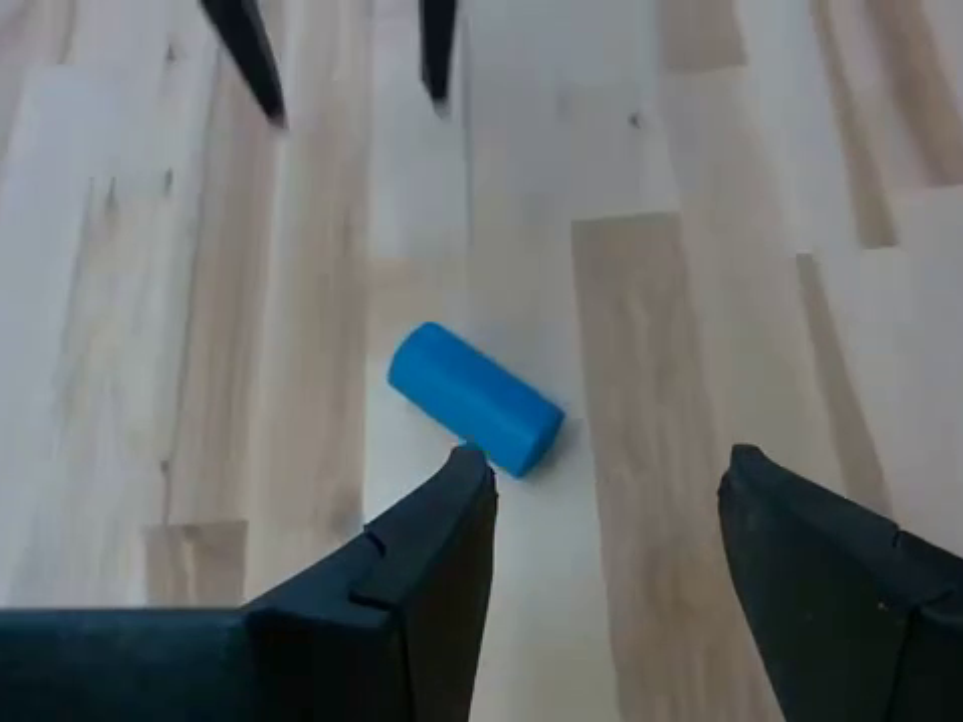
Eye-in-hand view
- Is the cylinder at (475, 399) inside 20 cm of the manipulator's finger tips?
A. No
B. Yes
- B. Yes
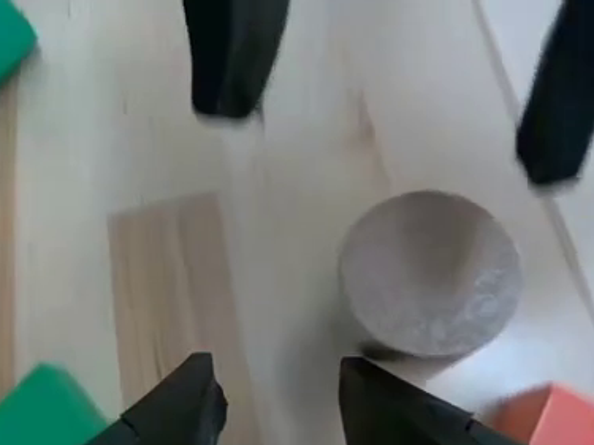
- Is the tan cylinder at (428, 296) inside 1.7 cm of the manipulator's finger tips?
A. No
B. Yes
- A. No
